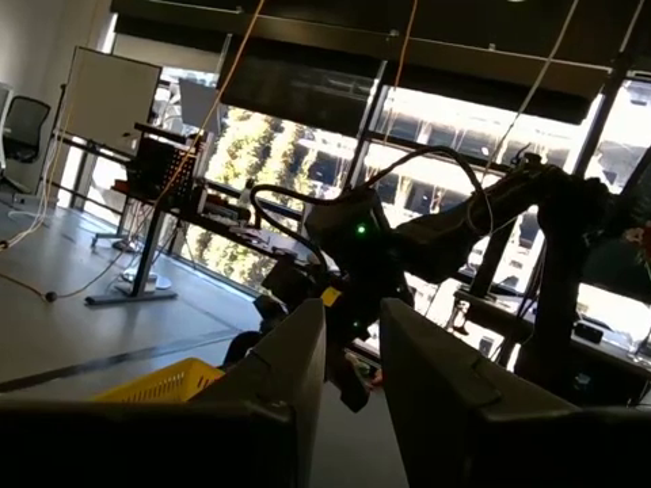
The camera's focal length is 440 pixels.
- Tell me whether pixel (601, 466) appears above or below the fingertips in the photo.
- below
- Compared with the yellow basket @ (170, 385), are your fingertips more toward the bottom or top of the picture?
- top
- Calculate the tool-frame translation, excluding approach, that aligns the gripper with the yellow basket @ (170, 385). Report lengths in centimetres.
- 14.9 cm to the left, 22.8 cm down
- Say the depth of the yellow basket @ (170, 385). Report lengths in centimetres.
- 44.6 cm
